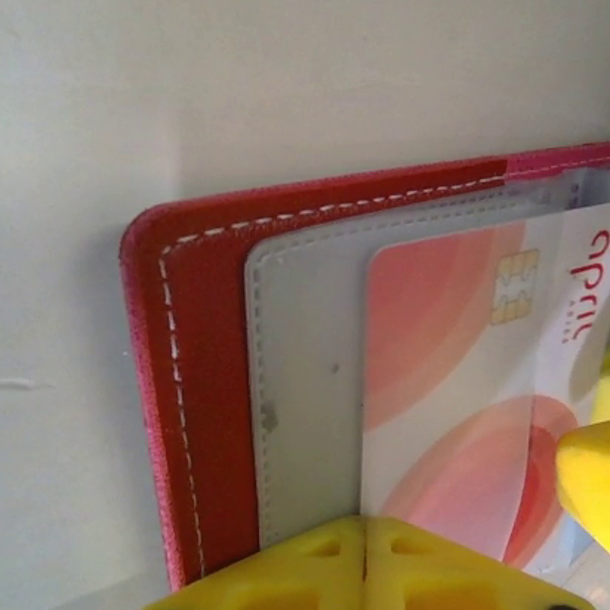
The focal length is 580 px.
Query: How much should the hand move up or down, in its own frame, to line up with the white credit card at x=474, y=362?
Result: up 2.8 centimetres
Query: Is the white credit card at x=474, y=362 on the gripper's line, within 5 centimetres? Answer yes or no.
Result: yes
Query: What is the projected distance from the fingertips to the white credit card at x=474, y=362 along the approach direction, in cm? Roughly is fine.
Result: 1 centimetre
